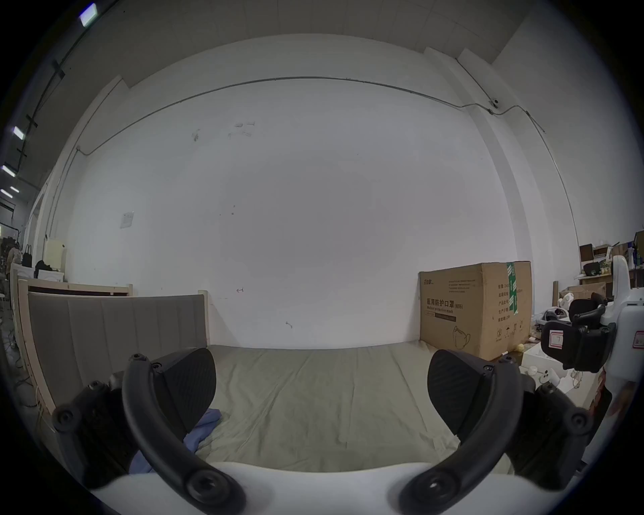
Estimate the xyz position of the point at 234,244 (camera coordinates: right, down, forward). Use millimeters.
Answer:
(-617, -94, 1241)

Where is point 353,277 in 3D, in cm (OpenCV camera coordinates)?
(20.9, 12.8, 125.6)

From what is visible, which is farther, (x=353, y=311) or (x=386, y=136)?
(x=386, y=136)

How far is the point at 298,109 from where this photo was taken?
1.445m

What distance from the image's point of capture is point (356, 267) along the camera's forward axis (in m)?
1.267

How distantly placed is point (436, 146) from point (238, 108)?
6.698 ft

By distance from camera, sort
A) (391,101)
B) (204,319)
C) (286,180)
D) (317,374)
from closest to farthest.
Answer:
(317,374) < (204,319) < (286,180) < (391,101)

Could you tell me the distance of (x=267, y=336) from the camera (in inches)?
45.89

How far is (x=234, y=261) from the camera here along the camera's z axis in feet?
4.023

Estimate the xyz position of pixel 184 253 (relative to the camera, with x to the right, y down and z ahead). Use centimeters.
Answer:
(-104.7, -3.6, 121.0)

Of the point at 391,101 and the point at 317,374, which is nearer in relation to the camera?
the point at 317,374

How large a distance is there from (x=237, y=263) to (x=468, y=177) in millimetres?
2245

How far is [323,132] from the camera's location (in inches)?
55.59

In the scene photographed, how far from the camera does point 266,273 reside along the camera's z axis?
4.027ft

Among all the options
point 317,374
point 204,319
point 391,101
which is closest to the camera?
point 317,374

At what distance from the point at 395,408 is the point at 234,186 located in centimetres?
162.3

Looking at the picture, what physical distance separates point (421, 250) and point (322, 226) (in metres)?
0.766

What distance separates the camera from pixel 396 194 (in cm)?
136.0

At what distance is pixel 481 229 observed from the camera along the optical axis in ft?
4.517

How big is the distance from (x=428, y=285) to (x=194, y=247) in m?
1.694

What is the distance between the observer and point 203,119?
4.602 ft

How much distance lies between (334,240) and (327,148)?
79.0 centimetres

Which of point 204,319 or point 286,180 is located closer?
point 204,319
